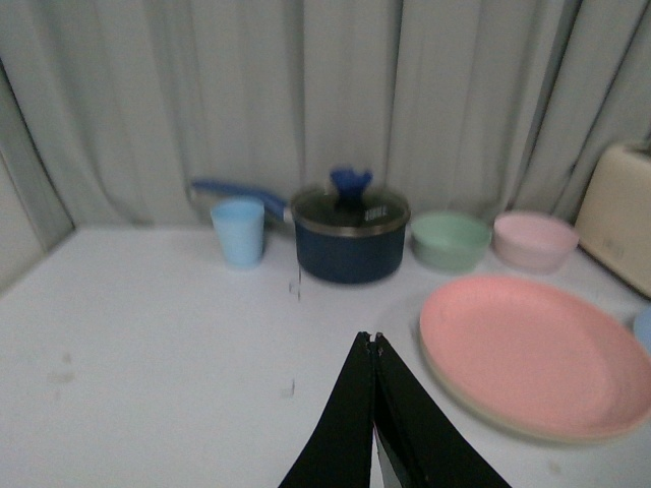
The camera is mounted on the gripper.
what depth is the spot at pixel [410, 317] at

~0.512 m

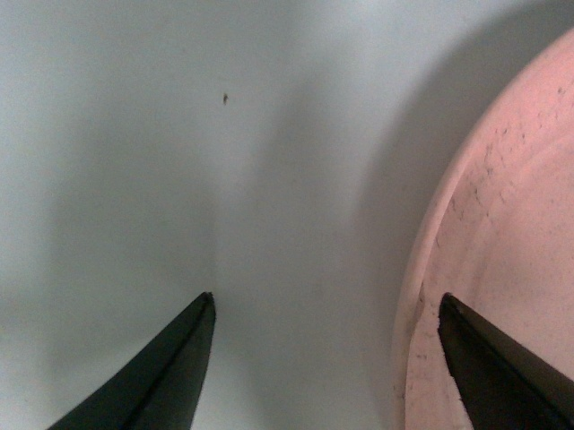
what depth is the spot at pixel [169, 264] at

~0.101 m

